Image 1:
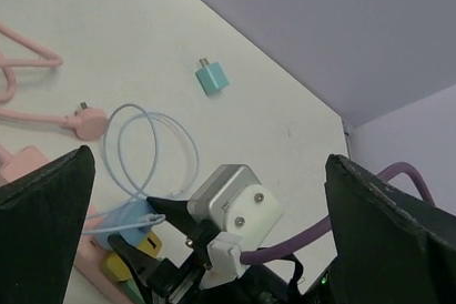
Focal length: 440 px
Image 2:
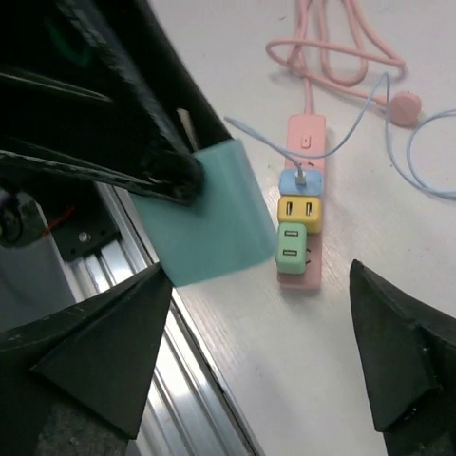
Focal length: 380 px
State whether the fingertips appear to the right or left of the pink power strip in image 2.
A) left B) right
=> A
